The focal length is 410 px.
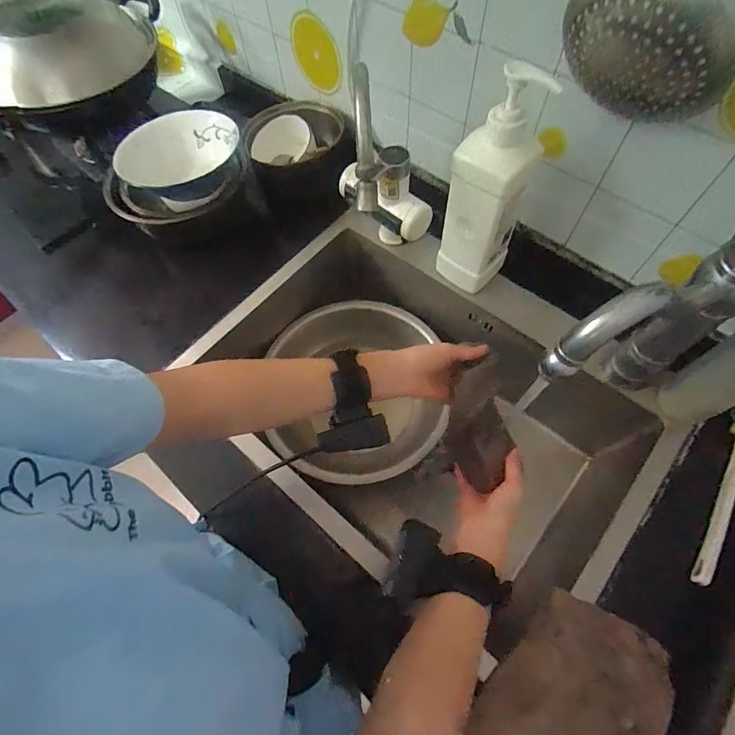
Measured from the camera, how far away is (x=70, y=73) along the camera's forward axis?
2.066 ft

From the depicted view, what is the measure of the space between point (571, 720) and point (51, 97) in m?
1.04

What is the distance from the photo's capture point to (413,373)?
0.42 m

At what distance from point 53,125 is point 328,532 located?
82.7 centimetres

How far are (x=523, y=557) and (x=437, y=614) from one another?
1.219 feet

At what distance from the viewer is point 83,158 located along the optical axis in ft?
2.58

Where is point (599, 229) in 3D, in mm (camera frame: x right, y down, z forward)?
(307, -182, 541)

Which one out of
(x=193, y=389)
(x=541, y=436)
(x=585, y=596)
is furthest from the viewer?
(x=541, y=436)

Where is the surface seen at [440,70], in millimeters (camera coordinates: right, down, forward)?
(96, -389, 538)

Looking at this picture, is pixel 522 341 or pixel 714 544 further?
pixel 522 341

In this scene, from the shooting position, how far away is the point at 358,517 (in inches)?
25.16

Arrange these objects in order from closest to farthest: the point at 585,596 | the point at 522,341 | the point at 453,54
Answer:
the point at 585,596 < the point at 453,54 < the point at 522,341

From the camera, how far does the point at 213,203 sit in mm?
662

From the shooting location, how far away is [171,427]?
0.32m

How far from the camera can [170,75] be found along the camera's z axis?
0.94m

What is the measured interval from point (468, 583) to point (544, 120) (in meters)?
0.51

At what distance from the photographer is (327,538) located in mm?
484

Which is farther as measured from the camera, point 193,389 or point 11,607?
point 193,389

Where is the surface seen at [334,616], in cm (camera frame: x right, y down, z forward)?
(-3.5, 26.4, 43.6)

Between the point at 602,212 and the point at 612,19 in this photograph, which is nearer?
the point at 612,19

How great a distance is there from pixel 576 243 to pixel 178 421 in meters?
0.55

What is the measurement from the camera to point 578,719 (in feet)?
1.23

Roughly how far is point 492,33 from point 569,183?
197 mm
